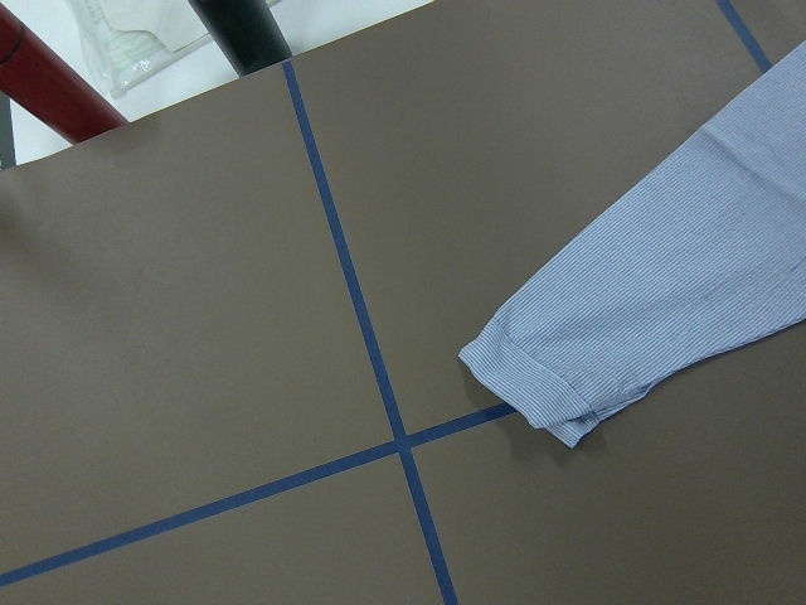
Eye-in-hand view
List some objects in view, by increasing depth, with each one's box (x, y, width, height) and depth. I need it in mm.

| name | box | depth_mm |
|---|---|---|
| light blue striped shirt | [460, 44, 346, 402] | 467 |
| red cylinder | [0, 4, 127, 140] | 545 |
| clear plastic bag | [68, 0, 142, 97] | 753 |

